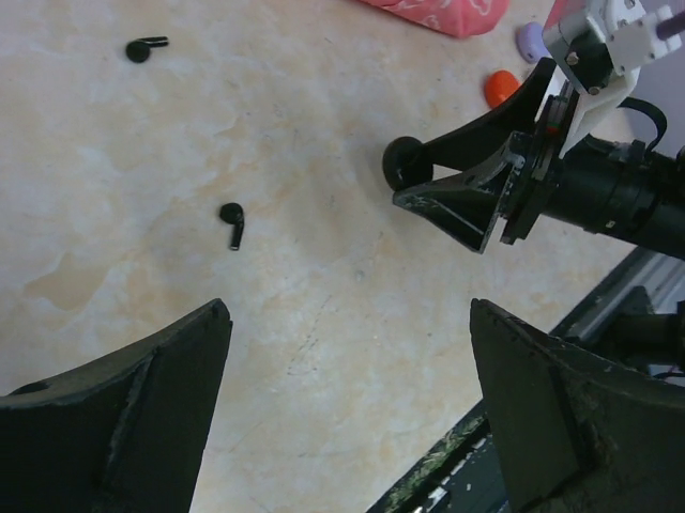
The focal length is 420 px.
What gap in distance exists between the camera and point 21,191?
0.231 meters

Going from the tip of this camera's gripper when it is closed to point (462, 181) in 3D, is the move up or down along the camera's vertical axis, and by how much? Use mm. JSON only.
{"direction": "up", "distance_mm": 69}

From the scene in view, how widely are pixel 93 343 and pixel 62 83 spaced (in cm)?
15.7

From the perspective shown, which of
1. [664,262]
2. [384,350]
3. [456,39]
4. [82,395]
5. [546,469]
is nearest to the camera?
[82,395]

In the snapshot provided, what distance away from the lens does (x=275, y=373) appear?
0.969ft

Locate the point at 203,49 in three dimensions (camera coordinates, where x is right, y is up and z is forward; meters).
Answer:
(-0.104, 0.150, 0.300)

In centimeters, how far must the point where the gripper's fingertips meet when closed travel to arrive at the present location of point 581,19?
16.5

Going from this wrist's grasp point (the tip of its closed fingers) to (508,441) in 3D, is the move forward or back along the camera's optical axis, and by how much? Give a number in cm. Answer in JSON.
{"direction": "back", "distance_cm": 3.7}

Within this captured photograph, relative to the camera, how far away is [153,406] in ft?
0.298

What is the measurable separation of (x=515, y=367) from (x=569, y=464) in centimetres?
2.9

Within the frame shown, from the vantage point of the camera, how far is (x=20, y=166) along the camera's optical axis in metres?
0.233

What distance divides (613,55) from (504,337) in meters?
0.154

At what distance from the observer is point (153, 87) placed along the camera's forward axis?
0.910 feet

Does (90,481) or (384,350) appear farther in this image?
(384,350)

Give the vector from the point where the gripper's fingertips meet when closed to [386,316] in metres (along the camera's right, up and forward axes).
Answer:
(0.032, -0.031, 0.204)

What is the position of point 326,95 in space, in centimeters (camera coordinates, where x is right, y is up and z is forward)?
(-1.8, 13.7, 35.3)

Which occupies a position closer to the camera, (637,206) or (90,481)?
(90,481)

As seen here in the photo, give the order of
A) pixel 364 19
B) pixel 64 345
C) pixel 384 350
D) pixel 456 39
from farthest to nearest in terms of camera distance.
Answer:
pixel 456 39 → pixel 364 19 → pixel 384 350 → pixel 64 345

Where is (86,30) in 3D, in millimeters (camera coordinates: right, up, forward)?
(-165, 143, 260)

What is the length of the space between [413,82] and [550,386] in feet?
1.246

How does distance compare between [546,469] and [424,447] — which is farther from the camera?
[424,447]

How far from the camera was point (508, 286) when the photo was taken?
1.462 ft

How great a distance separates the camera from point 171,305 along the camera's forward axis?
0.265 metres

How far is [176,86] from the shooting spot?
0.938 ft

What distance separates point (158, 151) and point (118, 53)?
6.7 cm

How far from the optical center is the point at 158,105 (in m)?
0.278

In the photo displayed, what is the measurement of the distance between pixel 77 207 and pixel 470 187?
239 millimetres
